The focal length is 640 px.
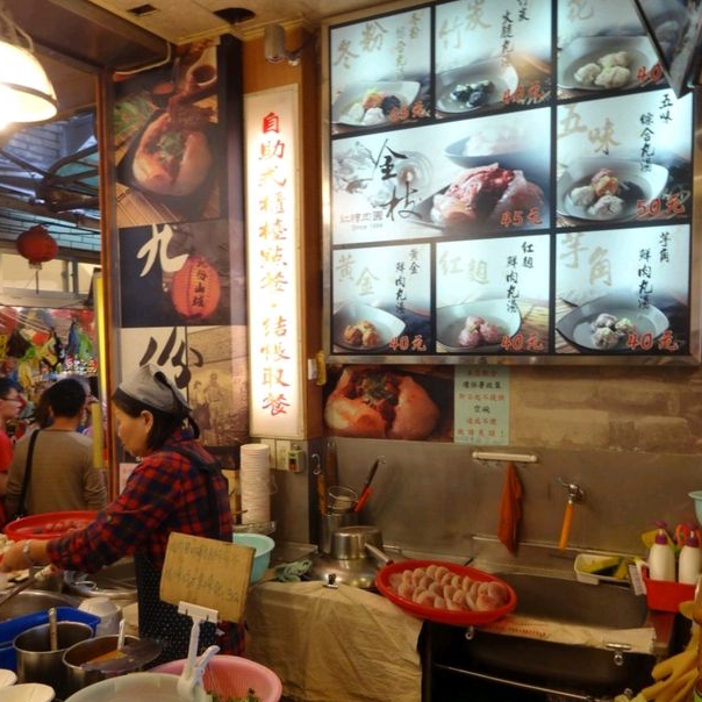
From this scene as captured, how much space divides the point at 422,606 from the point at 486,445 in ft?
3.09

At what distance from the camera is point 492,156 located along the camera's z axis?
2.89m

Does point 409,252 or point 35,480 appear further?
point 35,480

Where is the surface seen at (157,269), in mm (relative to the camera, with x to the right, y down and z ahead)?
(-1079, -458, 3560)

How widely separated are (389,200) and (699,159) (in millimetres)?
1333

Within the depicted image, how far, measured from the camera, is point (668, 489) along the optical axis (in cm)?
271

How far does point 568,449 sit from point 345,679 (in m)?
1.37

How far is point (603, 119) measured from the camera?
2.66m

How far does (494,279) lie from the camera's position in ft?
9.48

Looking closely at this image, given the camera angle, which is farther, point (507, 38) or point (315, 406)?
point (315, 406)

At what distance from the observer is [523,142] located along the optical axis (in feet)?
9.23

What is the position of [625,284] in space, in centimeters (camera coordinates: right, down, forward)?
(115, -28, 264)

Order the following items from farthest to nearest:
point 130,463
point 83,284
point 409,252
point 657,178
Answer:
point 83,284
point 130,463
point 409,252
point 657,178

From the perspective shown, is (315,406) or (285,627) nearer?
(285,627)

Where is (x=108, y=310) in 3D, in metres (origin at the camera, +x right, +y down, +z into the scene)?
(-1.40, -0.23, 3.70)

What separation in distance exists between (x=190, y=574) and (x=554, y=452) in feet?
6.10

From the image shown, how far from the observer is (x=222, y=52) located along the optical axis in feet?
11.0

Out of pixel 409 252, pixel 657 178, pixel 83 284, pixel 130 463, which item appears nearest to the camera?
pixel 657 178

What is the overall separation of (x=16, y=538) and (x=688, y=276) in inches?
116

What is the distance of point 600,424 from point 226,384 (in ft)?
6.14

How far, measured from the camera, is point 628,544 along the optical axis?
9.16ft

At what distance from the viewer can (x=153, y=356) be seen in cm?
359

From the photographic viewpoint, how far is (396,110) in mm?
3067
